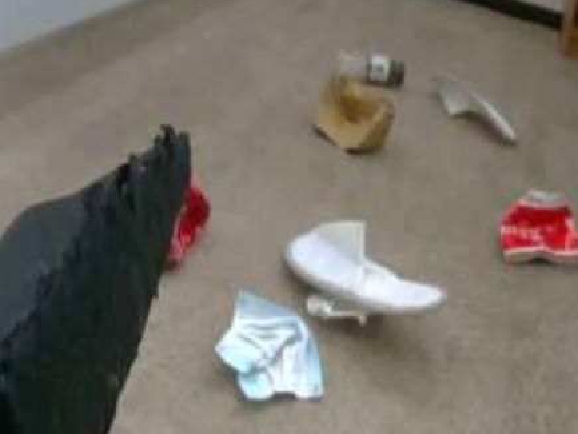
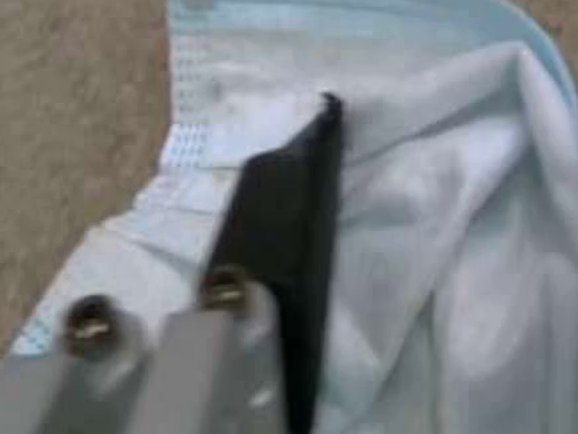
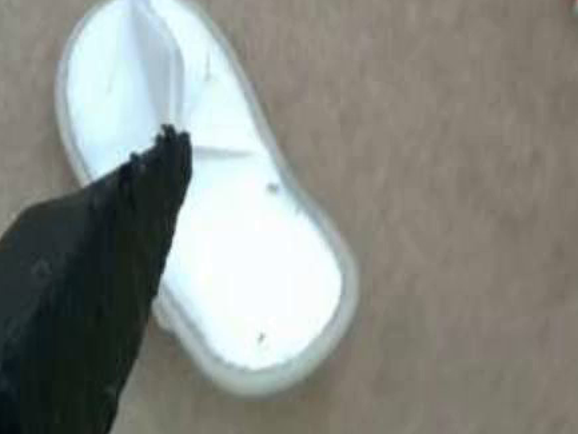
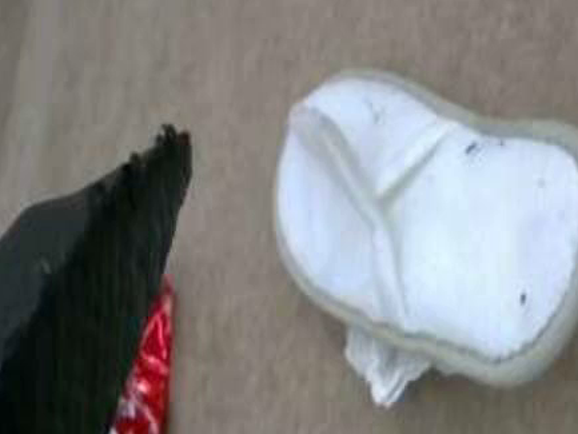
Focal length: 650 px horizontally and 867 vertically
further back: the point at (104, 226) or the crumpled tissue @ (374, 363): crumpled tissue @ (374, 363)
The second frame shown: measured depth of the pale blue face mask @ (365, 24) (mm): 129
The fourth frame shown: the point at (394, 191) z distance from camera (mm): 321
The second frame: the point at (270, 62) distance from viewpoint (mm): 136
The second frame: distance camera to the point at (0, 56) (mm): 160
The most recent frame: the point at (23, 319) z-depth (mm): 85
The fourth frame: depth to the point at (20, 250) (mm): 96
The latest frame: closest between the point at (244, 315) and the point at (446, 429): point at (446, 429)
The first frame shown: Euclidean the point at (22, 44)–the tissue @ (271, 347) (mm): 875
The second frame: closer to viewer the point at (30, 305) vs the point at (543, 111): point at (543, 111)
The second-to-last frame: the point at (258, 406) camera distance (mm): 370
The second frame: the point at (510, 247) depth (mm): 112
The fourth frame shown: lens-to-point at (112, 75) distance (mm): 705
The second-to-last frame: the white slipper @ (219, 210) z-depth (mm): 359
